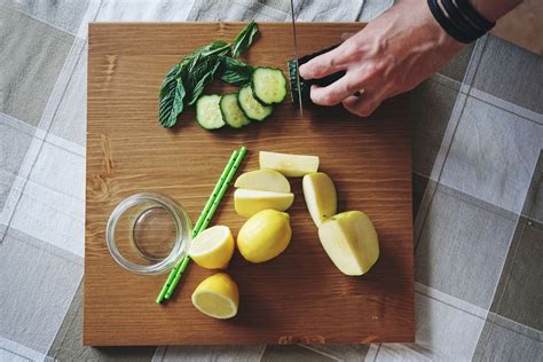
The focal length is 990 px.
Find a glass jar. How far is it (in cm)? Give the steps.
Location: (148, 233)
Opposite edges: (107, 242), (190, 225)
Size in pixels = √((190 - 107)² + (242 - 225)²) = 85 px
Physical size ≈ 9.8 cm
Distance from the camera = focal length · physical size / size in pixels = 990 · 9.8 / 85 = 114.1 cm
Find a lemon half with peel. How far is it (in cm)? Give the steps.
Location: (217, 297)
Opposite edges: (193, 293), (238, 299)
Size in pixels = √((238 - 193)² + (299 - 293)²) = 45 px
Physical size ≈ 5.2 cm
Distance from the camera = focal length · physical size / size in pixels = 990 · 5.2 / 45 = 114.4 cm
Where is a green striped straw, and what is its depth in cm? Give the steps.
Location: (198, 223)
Opposite edges: (157, 303), (236, 150)
Size in pixels = √((236 - 157)² + (303 - 150)²) = 172 px
Physical size ≈ 19.7 cm
Distance from the camera = focal length · physical size / size in pixels = 990 · 19.7 / 172 = 113.4 cm
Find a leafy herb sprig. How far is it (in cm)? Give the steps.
Location: (204, 73)
Opposite edges: (158, 109), (257, 31)
Size in pixels = √((257 - 158)² + (109 - 31)²) = 126 px
Physical size ≈ 14.5 cm
Distance from the camera = focal length · physical size / size in pixels = 990 · 14.5 / 126 = 113.9 cm
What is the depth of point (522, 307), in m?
1.20
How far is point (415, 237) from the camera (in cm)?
119.0
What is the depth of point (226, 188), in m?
1.15
